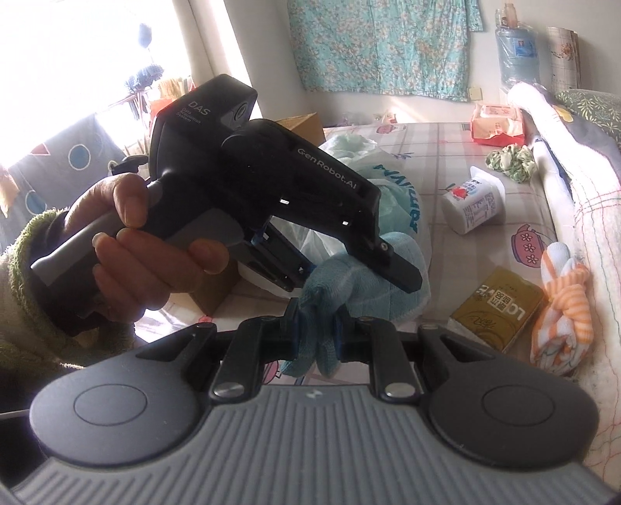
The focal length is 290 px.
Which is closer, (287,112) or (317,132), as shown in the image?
(317,132)

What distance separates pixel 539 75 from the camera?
110.5 cm

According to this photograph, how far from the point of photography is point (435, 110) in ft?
5.757

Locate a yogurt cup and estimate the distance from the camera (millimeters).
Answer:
[474,204], 284 millimeters

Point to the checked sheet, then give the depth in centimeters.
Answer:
[439, 148], 52.0 centimeters

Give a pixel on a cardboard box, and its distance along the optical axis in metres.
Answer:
(307,124), 0.481 metres

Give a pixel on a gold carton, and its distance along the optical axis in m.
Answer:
(501,307), 0.186 m

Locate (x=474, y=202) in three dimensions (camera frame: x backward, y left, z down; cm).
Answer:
(-28.3, -17.6, -3.8)

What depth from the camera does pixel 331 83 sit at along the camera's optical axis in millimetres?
1922

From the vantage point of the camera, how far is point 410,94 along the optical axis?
1767 mm

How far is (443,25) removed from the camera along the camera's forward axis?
4.369 ft

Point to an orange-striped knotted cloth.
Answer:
(563,307)

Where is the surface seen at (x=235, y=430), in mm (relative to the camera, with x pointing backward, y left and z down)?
(-45, 15, 36)

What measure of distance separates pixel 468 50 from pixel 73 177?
309.8cm

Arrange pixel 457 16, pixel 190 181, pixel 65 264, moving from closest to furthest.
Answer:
1. pixel 65 264
2. pixel 190 181
3. pixel 457 16

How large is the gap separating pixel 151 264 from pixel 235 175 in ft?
0.230

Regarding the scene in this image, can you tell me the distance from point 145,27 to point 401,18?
2189mm

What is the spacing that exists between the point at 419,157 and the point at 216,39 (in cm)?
172.2

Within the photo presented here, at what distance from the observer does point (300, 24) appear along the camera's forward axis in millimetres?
1719

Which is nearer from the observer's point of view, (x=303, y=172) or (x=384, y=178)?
(x=303, y=172)

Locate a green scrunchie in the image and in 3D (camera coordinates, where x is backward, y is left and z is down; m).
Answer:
[512,161], at (-0.349, -0.295, -0.113)

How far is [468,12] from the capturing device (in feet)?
3.902

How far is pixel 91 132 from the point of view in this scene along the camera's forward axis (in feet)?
6.058
